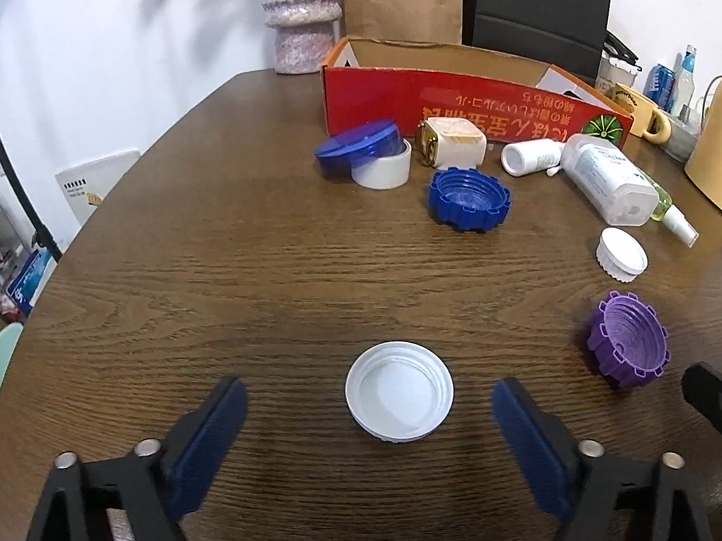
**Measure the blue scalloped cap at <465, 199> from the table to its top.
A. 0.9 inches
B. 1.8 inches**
A. 0.9 inches

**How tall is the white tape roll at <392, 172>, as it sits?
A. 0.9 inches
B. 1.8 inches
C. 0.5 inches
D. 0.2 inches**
A. 0.9 inches

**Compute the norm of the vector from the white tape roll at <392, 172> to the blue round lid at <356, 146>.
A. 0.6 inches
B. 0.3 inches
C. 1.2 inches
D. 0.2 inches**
C. 1.2 inches

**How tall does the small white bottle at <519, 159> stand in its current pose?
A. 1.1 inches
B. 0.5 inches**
A. 1.1 inches

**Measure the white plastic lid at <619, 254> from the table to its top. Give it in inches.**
0.6 inches

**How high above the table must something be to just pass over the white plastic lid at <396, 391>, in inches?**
0.6 inches

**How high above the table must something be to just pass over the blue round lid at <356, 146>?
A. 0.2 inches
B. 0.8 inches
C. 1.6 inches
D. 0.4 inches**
C. 1.6 inches

